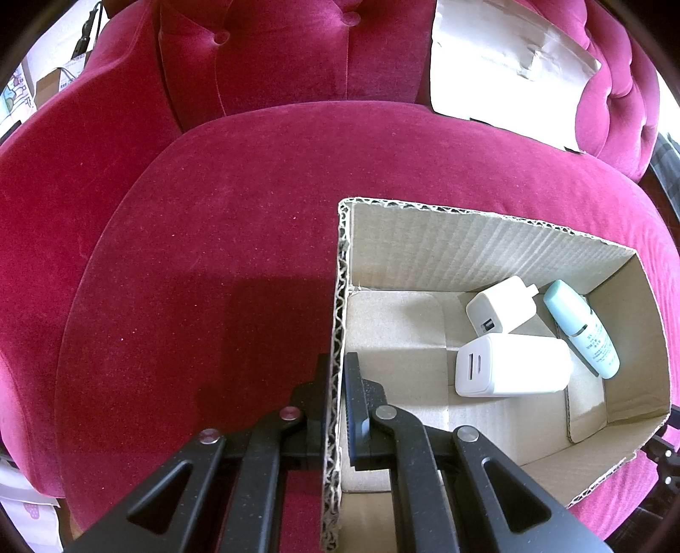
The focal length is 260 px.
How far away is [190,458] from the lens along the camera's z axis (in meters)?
0.064

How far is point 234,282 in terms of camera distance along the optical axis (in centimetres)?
20.5

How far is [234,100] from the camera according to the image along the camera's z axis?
1.174 feet

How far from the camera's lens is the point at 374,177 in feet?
0.829

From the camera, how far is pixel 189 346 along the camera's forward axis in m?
0.182

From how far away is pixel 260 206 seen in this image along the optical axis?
24.0cm

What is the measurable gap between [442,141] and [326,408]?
34.0cm

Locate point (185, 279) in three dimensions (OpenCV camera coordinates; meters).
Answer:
(-0.146, -0.018, 0.209)

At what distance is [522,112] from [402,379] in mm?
467

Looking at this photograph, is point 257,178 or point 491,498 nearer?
point 491,498

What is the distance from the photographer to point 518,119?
305 mm

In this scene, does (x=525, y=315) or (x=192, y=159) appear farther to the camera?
(x=192, y=159)

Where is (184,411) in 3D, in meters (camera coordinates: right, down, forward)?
(-0.121, 0.084, 0.160)

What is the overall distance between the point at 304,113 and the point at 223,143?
130 millimetres

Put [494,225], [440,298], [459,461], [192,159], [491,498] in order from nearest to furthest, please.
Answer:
1. [491,498]
2. [459,461]
3. [494,225]
4. [440,298]
5. [192,159]

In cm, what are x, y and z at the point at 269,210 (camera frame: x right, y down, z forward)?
(-7.3, -8.5, 23.7)

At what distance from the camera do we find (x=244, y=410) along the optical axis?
0.161 metres

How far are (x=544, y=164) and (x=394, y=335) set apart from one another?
364 millimetres

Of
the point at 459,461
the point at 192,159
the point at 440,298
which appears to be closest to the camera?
the point at 459,461

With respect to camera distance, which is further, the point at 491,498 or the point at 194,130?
the point at 194,130

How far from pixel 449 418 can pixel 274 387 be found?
12.6 centimetres

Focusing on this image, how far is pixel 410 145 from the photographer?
280 mm

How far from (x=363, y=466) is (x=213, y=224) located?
0.246 metres
